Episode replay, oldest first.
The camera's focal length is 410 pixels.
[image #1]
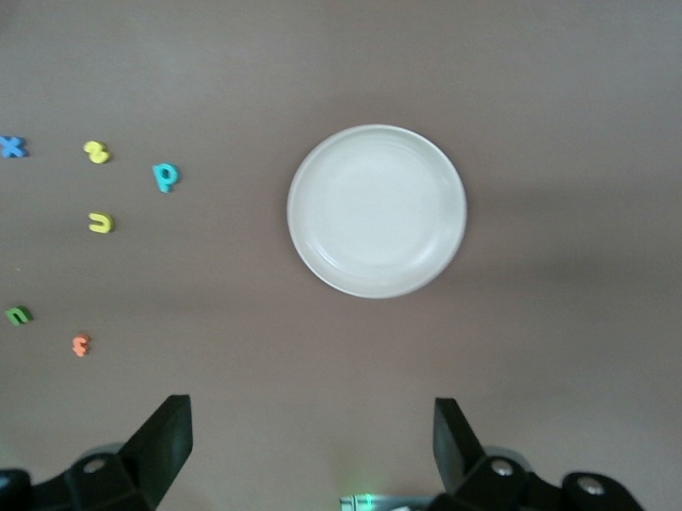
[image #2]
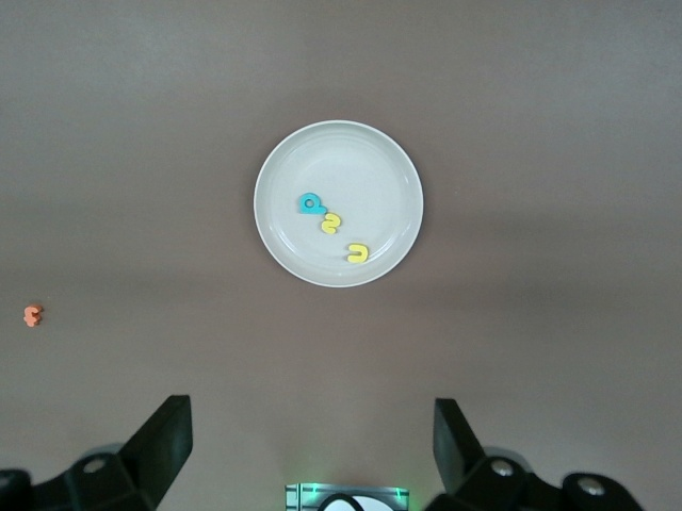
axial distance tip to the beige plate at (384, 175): 34 cm.
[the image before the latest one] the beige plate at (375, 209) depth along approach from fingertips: 33 cm.
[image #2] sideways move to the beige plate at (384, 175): Right 6 cm.
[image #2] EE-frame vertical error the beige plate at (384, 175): Up 12 cm.
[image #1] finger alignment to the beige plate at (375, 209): Right 5 cm / up 8 cm.
